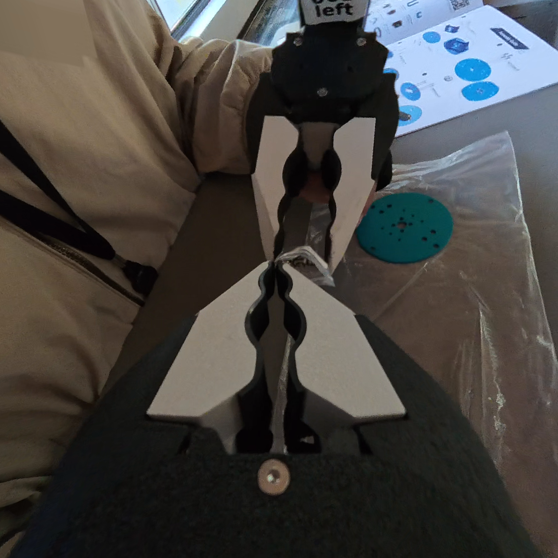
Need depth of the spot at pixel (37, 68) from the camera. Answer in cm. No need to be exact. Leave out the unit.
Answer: 21
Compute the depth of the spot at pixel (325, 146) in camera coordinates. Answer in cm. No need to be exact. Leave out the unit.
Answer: 20
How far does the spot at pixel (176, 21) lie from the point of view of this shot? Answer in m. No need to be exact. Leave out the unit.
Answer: 2.53
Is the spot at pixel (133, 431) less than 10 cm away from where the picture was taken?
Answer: yes
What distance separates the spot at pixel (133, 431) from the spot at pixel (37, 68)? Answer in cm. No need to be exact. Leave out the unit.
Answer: 28
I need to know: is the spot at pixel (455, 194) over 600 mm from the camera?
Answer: no
